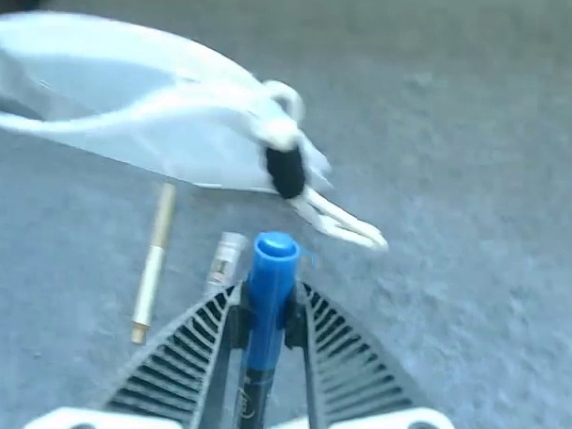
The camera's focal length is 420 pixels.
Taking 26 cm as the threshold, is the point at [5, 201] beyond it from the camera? Yep
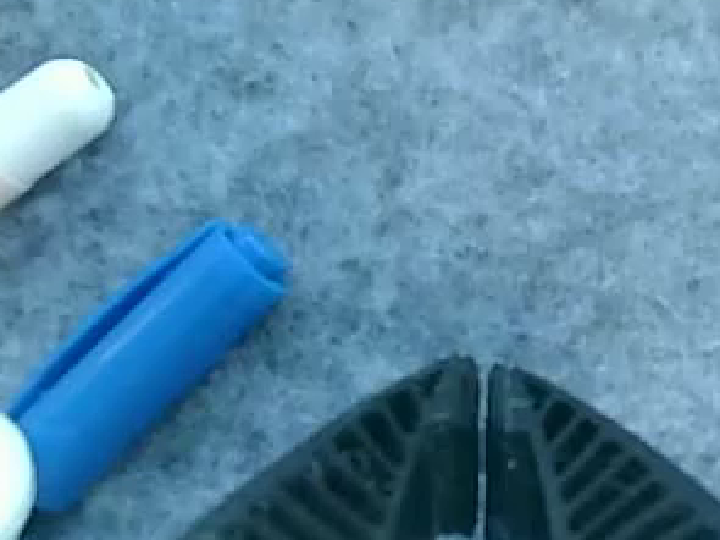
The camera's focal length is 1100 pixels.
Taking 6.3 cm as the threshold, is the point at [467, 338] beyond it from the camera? Yep
